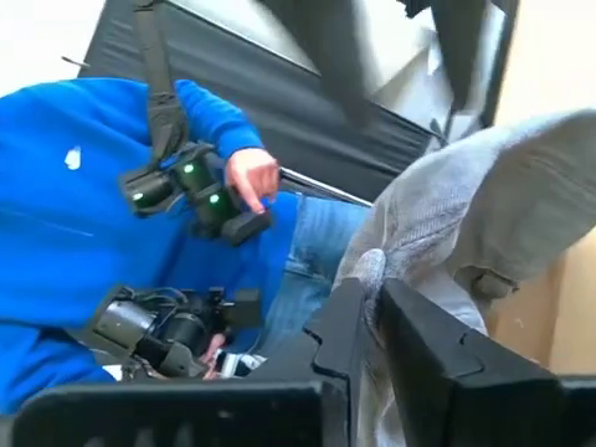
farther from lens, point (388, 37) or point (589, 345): point (388, 37)
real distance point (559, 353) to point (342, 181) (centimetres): 205.6
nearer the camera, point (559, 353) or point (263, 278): point (559, 353)
